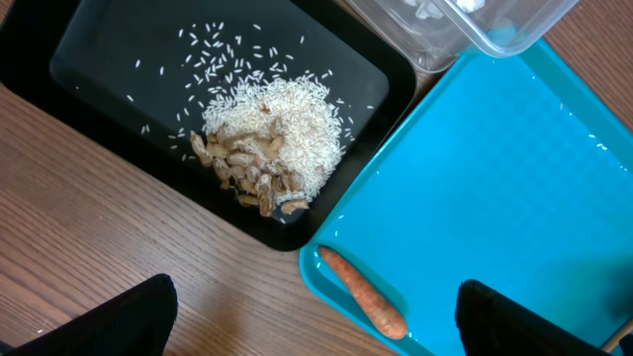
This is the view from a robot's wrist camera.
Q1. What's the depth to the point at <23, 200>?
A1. 28.8cm

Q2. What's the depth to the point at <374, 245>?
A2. 31.8cm

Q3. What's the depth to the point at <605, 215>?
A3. 32.6cm

